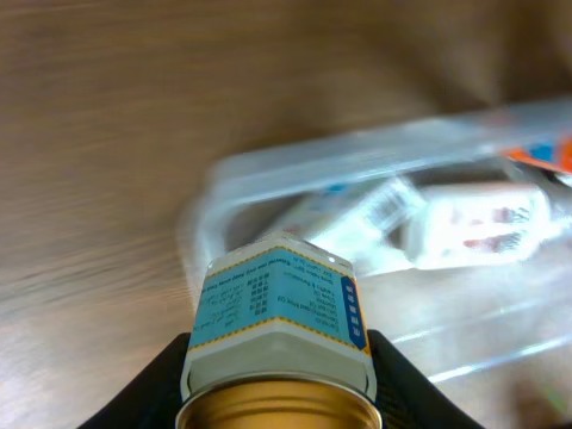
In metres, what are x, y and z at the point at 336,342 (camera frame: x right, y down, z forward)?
(0.010, 0.025, 0.077)

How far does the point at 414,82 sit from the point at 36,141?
0.234 m

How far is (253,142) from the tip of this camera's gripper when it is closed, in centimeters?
17.1

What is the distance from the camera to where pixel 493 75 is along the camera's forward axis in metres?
0.267

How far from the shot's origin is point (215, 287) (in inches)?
3.61

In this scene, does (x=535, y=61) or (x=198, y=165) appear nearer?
(x=198, y=165)

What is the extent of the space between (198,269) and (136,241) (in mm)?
46

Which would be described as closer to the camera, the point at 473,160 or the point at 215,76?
the point at 215,76

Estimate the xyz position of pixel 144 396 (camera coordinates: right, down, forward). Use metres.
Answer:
(-0.024, 0.030, 0.064)

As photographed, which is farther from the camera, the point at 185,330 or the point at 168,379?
the point at 185,330

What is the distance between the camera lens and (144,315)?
0.272m

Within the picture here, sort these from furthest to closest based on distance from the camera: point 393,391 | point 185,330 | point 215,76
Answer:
1. point 185,330
2. point 215,76
3. point 393,391

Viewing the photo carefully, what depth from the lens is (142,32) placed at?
209 mm

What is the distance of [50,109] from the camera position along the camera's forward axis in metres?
0.212

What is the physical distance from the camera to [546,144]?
0.226 metres

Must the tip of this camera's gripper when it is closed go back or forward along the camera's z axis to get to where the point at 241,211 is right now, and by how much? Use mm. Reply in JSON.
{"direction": "forward", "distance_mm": 165}

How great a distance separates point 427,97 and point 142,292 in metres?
0.235

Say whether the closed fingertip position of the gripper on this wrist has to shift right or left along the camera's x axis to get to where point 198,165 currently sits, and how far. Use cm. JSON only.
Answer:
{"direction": "left", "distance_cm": 5.3}

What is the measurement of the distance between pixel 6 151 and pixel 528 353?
0.470 metres

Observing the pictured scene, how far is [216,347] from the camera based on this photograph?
76 millimetres

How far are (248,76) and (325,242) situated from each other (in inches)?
4.27

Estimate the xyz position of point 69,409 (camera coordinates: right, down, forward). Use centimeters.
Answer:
(-16.2, 14.6, 28.5)

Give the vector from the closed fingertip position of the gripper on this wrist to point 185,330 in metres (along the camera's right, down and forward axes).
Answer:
(-0.072, 0.052, 0.188)

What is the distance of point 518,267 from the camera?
0.340m

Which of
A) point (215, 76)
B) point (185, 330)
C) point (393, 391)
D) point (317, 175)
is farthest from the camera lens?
point (185, 330)

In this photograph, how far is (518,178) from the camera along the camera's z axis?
29.2cm

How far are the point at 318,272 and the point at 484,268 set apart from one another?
29.0 centimetres
